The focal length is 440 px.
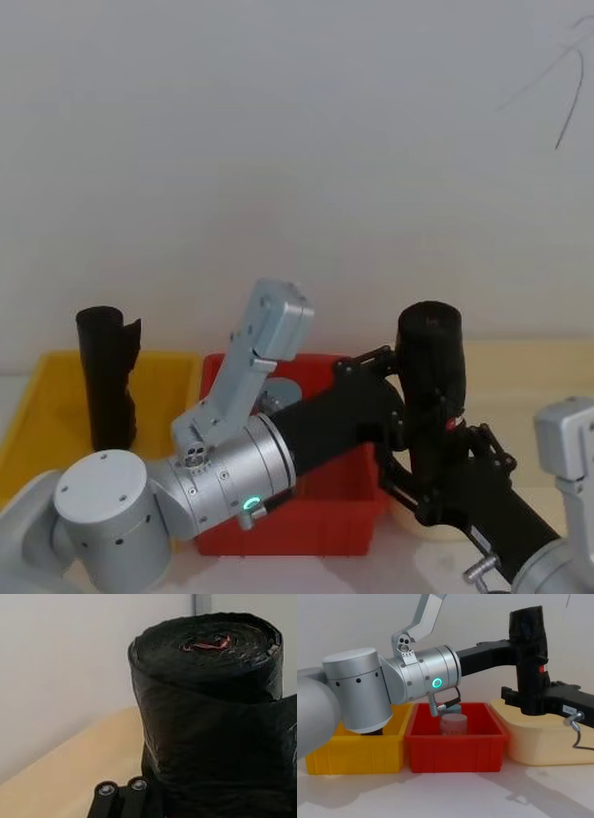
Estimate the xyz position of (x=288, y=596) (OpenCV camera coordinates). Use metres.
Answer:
(0.262, -0.204, 0.795)

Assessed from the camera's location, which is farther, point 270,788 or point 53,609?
point 53,609

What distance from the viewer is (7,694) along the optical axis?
19.62 inches

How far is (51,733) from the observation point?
0.568 m

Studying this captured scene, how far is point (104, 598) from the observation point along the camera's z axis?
0.629 m

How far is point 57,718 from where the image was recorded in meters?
0.573

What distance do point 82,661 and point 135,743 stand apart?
0.131 metres

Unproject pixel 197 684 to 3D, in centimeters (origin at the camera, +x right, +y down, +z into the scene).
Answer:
(1.4, -0.6, 12.3)

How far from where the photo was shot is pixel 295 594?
2.582 feet

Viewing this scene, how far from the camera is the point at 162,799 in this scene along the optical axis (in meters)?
0.153

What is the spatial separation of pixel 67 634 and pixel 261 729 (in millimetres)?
477

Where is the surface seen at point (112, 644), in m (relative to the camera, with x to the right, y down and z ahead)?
(-0.050, -0.090, 0.663)

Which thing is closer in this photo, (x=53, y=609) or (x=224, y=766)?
(x=224, y=766)

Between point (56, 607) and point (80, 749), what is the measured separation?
6.75 inches

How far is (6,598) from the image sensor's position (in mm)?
481

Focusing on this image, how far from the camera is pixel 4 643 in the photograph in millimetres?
487

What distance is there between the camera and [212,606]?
2.887ft

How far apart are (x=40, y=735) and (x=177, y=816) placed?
421 millimetres

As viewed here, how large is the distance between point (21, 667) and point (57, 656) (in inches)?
2.33

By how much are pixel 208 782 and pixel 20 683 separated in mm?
408
